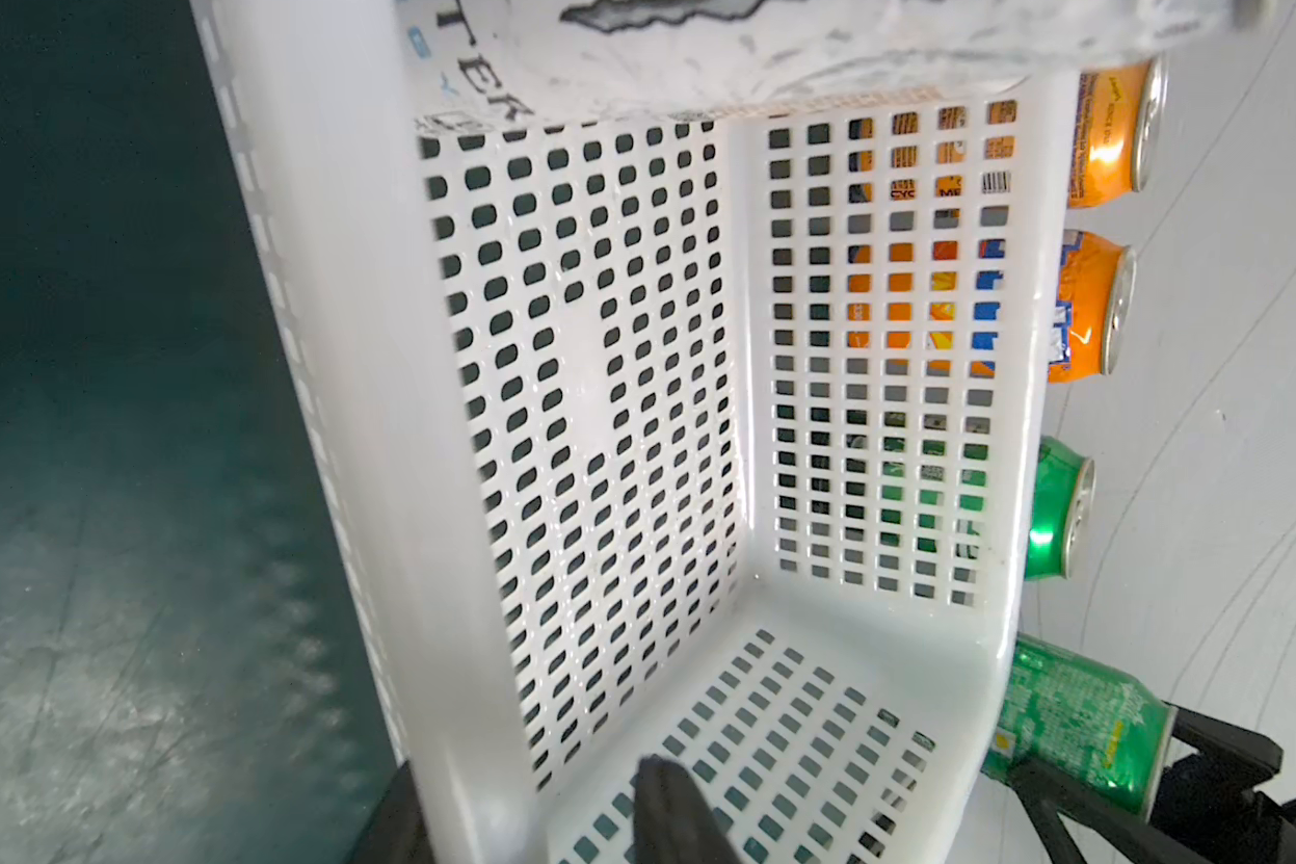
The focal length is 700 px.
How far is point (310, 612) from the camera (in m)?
0.173
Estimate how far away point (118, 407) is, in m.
0.136
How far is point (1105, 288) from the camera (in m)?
0.287
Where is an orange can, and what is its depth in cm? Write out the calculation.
Location: (1100, 266)
Edge pixels: (1086, 377), (1100, 237)
Span in the image = sqrt((1100 - 1086)^2 + (377 - 237)^2) = 141 px
Actual span: about 5.6 cm
Depth = focal length * actual span / span in the image = 700 * 5.6 / 141 = 27.8 cm
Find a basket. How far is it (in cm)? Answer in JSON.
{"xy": [670, 362], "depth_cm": 25.5}
